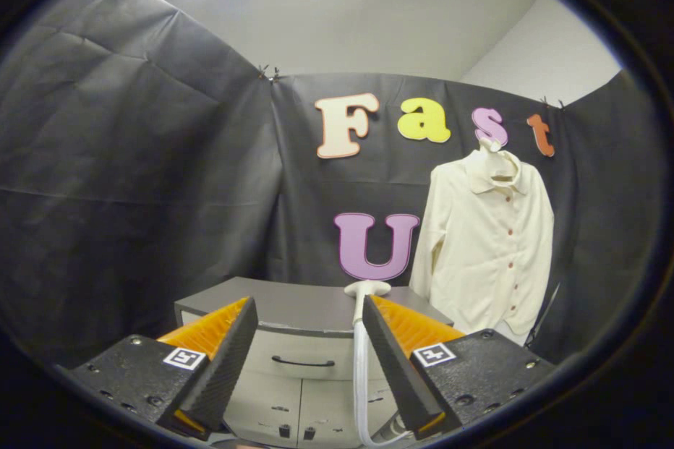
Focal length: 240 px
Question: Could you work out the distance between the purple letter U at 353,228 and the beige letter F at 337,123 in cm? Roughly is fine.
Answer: 49 cm

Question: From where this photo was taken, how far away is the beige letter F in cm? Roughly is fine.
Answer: 94 cm

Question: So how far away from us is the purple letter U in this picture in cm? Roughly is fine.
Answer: 89 cm

